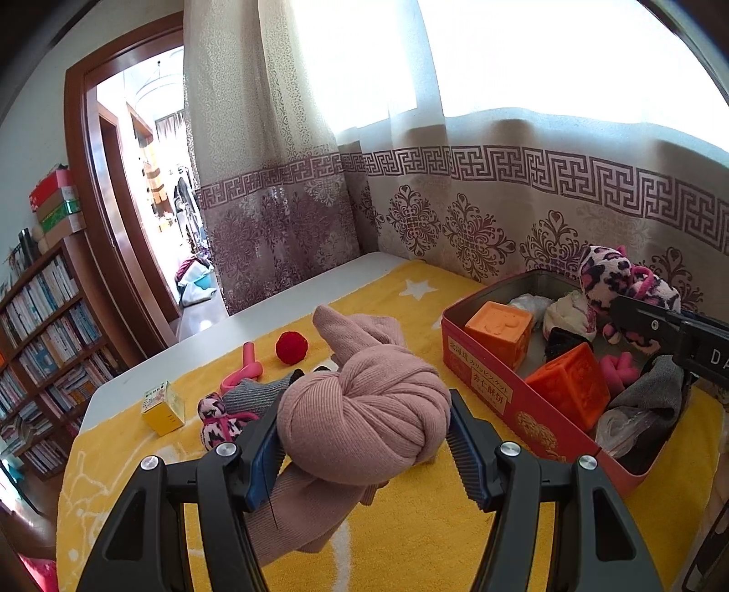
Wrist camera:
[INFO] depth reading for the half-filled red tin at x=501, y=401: 211 mm
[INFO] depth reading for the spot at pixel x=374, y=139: 432 mm
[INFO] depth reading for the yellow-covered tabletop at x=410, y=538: 152 mm
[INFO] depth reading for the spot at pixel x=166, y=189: 2901 mm
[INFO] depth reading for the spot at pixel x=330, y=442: 78 mm
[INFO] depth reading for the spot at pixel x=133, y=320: 1074 mm
